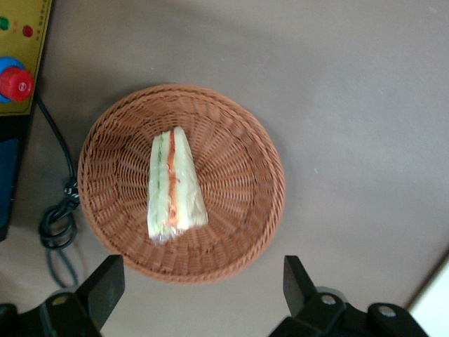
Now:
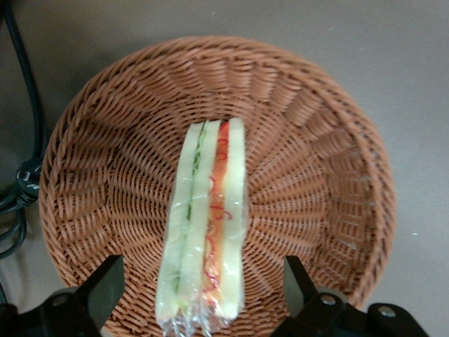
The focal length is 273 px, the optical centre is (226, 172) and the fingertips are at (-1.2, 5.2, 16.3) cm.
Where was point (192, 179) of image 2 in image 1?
[158, 167]
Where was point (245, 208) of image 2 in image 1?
[190, 176]
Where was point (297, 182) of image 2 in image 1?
[227, 155]
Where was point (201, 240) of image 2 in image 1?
[166, 196]
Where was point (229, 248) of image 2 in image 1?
[180, 196]
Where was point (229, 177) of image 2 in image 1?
[176, 161]
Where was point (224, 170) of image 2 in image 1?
[173, 158]
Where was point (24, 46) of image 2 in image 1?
[52, 117]
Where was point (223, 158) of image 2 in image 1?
[173, 151]
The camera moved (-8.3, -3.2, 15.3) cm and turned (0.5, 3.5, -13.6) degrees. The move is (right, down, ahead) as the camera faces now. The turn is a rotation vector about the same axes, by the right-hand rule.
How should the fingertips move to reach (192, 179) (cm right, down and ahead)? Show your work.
Same point in image 1: (158, 167)
Lens distortion: small
Corrected for the turn = (158, 167) rotated by (-0.5, -3.5, 13.6) degrees = (143, 151)
Shift in x = 143 − 192 = -49 px
Pixels from centre = 143 − 226 = -83 px
Depth = (focal length × move right − pixels from centre × move ahead) ÷ shift = (273 × (-8.3) − (-83) × 15.3) ÷ (-49) = (-2265.9 − (-1269.9)) ÷ (-49) = -996 ÷ (-49) = 20.3 cm
Right of the camera = (x − centre x) × depth ÷ focal length = (192 − 226) × 20.3 ÷ 273 = -2.5 cm
Down from the camera = (y − centre y) × depth ÷ focal length = (179 − 172) × 20.3 ÷ 273 = 0.5 cm
Offset = (right, down, depth) − fingertips = (-2.5, 0.5, 20.3) − (-1.2, 5.2, 16.3) = (-1.3, -4.7, 4.0) cm
If I closed now, would that point be between the fingertips? no
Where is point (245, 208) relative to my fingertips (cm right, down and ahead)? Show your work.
Same point in image 1: (190, 176)
Lens distortion: small
Corrected for the turn = (190, 176) rotated by (-0.5, -3.5, 13.6) degrees = (173, 168)
Shift in x = 173 − 245 = -72 px
Pixels from centre = 173 − 226 = -53 px
Depth = (focal length × move right − pixels from centre × move ahead) ÷ shift = (273 × (-8.3) − (-53) × 15.3) ÷ (-72) = (-2265.9 − (-810.9)) ÷ (-72) = -1455 ÷ (-72) = 20.2 cm
Right of the camera = (x − centre x) × depth ÷ focal length = (245 − 226) × 20.2 ÷ 273 = 1.4 cm
Down from the camera = (y − centre y) × depth ÷ focal length = (208 − 172) × 20.2 ÷ 273 = 2.7 cm
Offset = (right, down, depth) − fingertips = (1.4, 2.7, 20.2) − (-1.2, 5.2, 16.3) = (2.6, -2.5, 3.9) cm
If I closed now, would that point be between the fingertips? no
